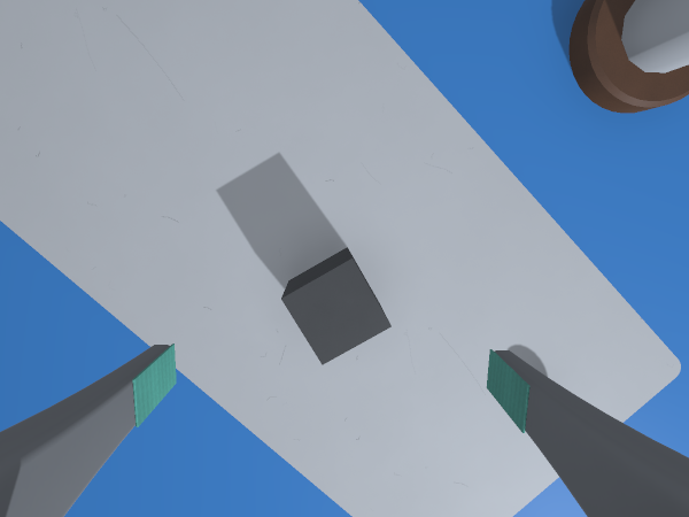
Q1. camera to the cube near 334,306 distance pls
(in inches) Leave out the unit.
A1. 8.9

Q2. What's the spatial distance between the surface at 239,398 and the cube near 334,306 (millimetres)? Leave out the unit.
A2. 122

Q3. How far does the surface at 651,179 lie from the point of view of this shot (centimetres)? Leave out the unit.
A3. 27.3

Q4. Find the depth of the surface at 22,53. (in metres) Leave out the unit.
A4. 0.238

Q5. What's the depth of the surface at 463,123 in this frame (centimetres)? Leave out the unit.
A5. 25.9

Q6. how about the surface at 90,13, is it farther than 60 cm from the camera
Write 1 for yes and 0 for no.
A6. 0

